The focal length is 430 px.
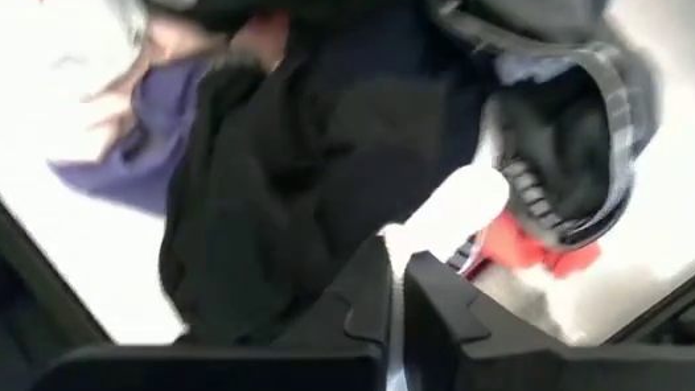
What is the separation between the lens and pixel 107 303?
34.6 cm

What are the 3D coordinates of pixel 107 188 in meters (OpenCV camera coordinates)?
(-0.155, -0.005, 0.277)

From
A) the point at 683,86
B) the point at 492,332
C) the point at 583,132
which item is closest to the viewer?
the point at 492,332

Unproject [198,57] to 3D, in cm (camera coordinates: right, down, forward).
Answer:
(-9.0, -8.4, 25.7)

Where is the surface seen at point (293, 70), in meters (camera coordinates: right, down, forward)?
(-0.029, -0.067, 0.228)

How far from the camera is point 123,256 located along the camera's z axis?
1.127ft

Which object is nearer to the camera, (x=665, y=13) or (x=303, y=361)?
(x=303, y=361)

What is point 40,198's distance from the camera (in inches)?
13.29

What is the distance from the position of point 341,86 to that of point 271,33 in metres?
0.060

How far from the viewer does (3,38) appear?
0.795 ft

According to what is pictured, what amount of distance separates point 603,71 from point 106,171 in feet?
0.917

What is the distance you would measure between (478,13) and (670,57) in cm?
19.8

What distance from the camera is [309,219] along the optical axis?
21.7 cm

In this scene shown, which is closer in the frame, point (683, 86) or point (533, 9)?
point (533, 9)

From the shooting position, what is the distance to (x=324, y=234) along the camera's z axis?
0.711 ft

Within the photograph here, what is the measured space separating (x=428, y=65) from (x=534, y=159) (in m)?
0.073

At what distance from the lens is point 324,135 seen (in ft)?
0.730

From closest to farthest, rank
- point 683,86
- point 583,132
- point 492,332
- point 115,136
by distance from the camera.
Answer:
point 492,332, point 583,132, point 115,136, point 683,86

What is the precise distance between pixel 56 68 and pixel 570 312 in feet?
1.252

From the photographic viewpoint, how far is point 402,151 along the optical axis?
0.212 m

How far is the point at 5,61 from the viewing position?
24.3 cm

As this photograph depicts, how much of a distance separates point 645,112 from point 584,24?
0.053m

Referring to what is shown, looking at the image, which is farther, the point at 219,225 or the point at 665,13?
the point at 665,13
